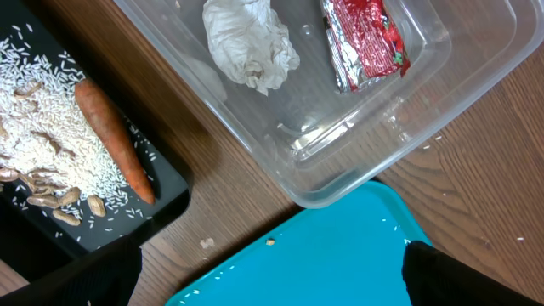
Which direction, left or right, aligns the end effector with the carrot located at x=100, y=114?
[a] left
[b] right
a
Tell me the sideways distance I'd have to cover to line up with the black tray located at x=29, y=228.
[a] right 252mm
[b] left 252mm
b
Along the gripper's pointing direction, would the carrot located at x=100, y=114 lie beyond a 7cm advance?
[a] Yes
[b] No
a
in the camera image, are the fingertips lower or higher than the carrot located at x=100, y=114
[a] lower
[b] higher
a
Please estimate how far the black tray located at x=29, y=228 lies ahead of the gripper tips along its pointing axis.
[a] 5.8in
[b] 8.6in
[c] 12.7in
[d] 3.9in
a
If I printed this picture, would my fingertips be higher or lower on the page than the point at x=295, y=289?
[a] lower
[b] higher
b
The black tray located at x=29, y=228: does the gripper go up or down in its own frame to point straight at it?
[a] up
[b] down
b
